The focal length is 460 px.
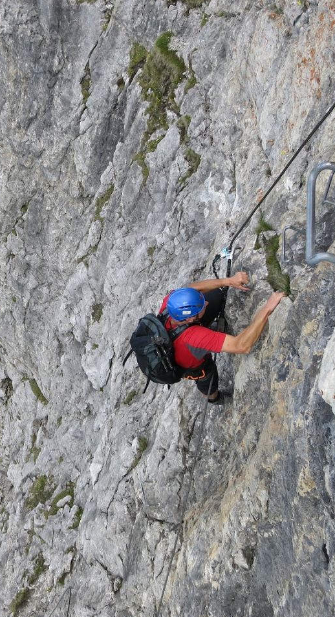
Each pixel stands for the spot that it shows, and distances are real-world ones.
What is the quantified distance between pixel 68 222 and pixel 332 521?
22.7 m

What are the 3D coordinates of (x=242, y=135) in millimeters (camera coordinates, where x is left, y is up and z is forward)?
(-2401, 5572, 14513)

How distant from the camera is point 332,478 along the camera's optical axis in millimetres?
5794

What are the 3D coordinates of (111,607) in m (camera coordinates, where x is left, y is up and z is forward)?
(1.45, -7.75, 11.98)

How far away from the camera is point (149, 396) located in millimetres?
14749

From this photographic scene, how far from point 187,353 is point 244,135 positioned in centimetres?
860

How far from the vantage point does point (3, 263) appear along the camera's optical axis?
29.8 meters

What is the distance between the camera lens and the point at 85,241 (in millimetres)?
24166

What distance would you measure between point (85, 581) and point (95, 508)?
2058 mm

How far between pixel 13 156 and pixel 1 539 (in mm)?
21691

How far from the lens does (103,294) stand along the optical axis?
22244mm

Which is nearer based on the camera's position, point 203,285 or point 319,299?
point 319,299

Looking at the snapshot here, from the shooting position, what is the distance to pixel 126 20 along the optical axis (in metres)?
20.6

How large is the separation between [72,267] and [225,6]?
48.2ft

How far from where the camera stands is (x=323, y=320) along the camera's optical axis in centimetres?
703

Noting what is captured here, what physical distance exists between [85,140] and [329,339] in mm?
20368

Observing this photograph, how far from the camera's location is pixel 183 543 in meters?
10.0

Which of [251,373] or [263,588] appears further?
[251,373]

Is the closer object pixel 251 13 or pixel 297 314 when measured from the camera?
pixel 297 314

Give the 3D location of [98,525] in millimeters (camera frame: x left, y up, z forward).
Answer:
(2069, -6523, 13844)

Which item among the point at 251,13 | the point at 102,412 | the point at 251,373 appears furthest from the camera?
the point at 102,412

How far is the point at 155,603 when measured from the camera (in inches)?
406

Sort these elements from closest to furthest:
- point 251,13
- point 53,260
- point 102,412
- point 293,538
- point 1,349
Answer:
point 293,538 → point 251,13 → point 102,412 → point 53,260 → point 1,349
